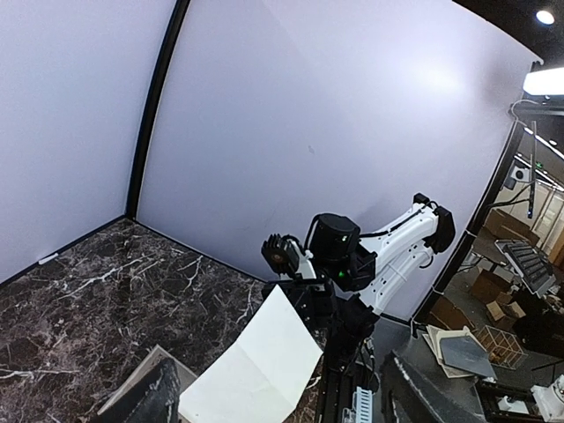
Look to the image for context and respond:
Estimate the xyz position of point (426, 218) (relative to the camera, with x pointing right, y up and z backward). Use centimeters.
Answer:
(30.3, -1.0, -55.0)

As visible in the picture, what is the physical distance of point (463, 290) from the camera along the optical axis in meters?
3.142

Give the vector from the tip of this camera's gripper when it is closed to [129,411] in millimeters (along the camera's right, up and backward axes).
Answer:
(-39, 4, 34)

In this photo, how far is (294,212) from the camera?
85.2 cm

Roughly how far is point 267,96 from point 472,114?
21.94 inches

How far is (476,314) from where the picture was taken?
268.7 cm

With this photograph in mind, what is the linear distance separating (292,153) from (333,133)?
12.4 cm

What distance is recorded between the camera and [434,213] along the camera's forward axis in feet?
1.838

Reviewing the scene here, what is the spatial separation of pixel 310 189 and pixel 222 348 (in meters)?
0.469

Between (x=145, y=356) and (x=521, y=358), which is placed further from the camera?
(x=521, y=358)

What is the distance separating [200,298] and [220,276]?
0.120m

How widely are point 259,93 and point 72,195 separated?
0.567 m

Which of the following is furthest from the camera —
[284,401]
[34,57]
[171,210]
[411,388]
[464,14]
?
[171,210]

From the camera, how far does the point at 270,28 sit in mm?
712

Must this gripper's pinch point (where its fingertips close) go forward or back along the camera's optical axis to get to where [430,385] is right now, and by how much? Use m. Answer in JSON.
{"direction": "back", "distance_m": 0.025}

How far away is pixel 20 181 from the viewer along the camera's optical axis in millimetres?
481

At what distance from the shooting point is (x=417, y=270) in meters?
0.824

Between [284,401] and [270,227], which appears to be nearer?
[284,401]

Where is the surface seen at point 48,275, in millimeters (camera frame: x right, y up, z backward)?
(-525, -145, -558)

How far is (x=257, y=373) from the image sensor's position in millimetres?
290

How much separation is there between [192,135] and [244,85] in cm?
21.6

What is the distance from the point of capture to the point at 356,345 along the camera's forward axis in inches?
25.46

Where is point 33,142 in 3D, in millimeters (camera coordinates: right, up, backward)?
(-505, 148, -483)

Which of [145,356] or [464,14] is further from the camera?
[464,14]

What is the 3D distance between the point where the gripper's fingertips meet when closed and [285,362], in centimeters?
26.3

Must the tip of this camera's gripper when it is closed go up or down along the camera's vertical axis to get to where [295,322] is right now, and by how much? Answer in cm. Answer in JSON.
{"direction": "down", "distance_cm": 8.2}

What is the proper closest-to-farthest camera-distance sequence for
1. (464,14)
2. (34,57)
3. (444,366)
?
1. (34,57)
2. (464,14)
3. (444,366)
